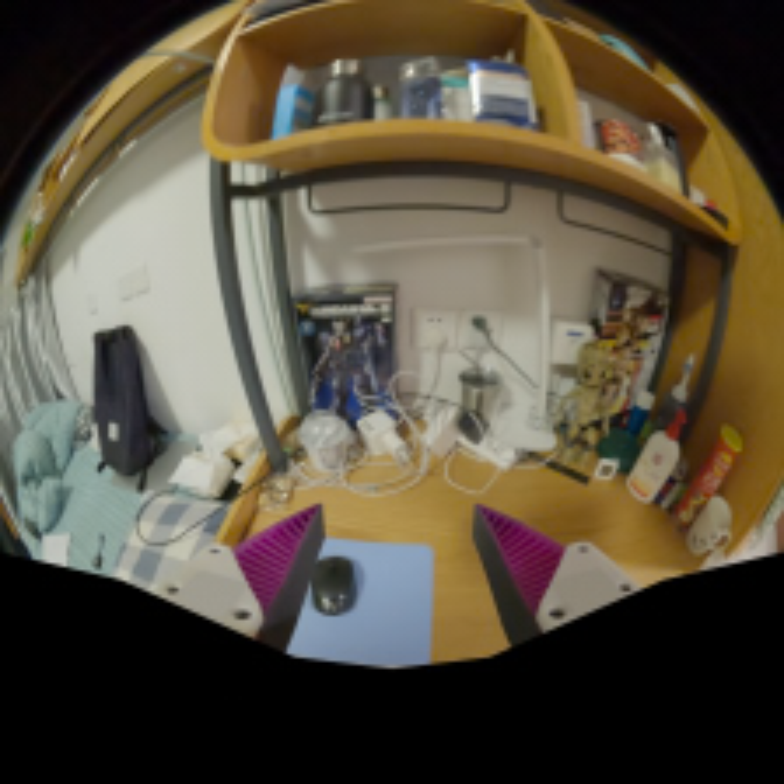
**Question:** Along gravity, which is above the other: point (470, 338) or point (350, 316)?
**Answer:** point (350, 316)

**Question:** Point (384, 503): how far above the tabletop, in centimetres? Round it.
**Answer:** 0 centimetres

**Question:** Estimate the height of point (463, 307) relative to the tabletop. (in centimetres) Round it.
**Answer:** 26 centimetres

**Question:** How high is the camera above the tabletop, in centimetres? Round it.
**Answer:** 44 centimetres

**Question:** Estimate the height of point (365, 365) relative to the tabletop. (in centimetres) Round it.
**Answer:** 16 centimetres

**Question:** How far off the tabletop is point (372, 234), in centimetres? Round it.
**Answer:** 41 centimetres

